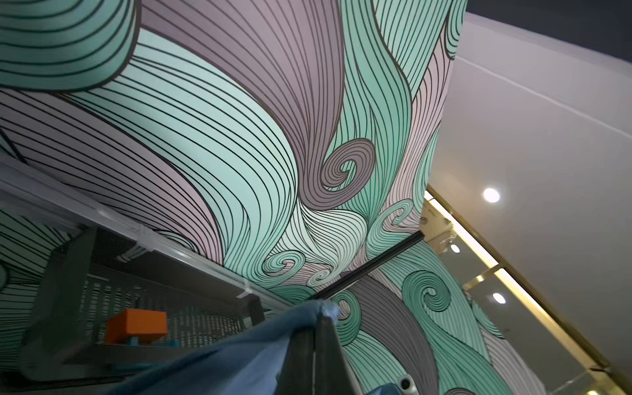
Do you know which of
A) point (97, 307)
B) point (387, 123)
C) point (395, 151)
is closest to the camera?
point (97, 307)

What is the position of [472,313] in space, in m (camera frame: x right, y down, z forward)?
(0.513, 0.340, 0.708)

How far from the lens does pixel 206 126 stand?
27.0 cm

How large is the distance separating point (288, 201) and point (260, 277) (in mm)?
244

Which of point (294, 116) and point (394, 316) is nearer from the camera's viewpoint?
point (294, 116)

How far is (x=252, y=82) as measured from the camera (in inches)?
10.35

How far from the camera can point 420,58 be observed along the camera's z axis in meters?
0.348

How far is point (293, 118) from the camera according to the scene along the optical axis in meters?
0.315

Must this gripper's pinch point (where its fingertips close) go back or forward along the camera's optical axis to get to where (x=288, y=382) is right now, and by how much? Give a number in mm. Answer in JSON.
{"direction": "back", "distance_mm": 34}

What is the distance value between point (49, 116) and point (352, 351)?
2.833ft

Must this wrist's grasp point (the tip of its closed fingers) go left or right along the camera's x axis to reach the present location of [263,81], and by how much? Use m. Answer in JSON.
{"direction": "left", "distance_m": 0.059}

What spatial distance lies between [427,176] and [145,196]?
0.618m

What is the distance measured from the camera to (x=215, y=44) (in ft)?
0.738

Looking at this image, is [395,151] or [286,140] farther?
[395,151]

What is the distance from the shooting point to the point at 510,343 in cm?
65.2

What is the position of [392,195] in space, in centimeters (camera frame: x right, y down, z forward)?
(21.2, -1.1, 58.5)

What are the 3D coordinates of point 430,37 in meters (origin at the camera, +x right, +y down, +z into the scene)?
(0.176, -0.227, 0.329)

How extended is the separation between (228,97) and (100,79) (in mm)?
113

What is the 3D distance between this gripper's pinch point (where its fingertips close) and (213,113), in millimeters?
254

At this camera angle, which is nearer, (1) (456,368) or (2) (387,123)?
(2) (387,123)

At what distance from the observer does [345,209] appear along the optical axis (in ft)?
1.736

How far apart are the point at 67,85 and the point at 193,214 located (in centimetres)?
19.0

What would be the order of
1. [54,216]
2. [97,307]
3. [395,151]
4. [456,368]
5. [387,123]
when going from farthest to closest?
[456,368] → [395,151] → [387,123] → [97,307] → [54,216]

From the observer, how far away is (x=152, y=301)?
0.349 m

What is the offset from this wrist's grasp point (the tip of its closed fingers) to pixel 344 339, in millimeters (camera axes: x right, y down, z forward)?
(111, 404, 676)

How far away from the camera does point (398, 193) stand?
0.591m

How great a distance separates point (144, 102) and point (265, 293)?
1.643 ft
